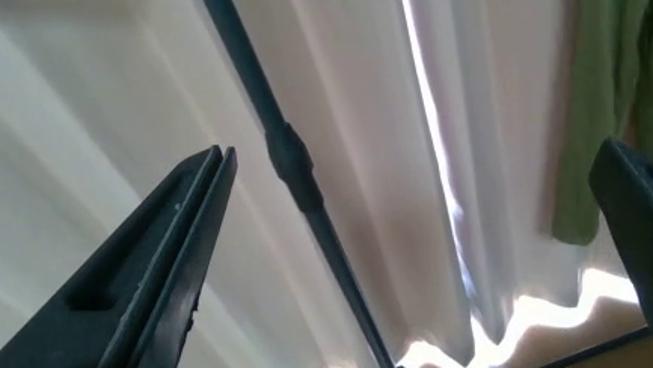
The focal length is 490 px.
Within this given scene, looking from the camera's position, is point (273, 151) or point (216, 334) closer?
point (273, 151)

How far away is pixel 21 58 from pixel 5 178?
0.204 meters

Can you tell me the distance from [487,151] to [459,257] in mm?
238

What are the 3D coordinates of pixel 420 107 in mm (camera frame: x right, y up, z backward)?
(123, 99, -629)

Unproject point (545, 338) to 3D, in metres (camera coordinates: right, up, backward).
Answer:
(0.489, -0.346, -1.043)

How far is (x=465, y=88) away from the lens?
616 mm

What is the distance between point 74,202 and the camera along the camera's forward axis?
69.9 cm

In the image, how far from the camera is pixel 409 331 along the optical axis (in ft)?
3.473

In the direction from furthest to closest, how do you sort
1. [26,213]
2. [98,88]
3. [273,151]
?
[26,213], [98,88], [273,151]

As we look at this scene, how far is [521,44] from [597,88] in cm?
11.1

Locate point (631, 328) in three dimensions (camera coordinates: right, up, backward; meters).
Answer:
(0.661, -0.314, -0.992)

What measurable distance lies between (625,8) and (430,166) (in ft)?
1.032

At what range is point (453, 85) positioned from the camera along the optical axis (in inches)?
23.86

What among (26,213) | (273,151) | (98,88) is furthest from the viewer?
(26,213)

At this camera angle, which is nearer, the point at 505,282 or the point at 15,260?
the point at 15,260

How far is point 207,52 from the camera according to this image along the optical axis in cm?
53.7

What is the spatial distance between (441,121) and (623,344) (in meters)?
0.716

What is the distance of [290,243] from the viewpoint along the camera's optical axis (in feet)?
2.556

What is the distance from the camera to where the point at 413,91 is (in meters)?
0.610

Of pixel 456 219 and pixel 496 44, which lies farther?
pixel 456 219

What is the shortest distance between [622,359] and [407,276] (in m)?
0.501

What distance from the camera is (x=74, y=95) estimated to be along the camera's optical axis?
0.554 meters

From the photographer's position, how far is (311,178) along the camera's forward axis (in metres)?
0.466
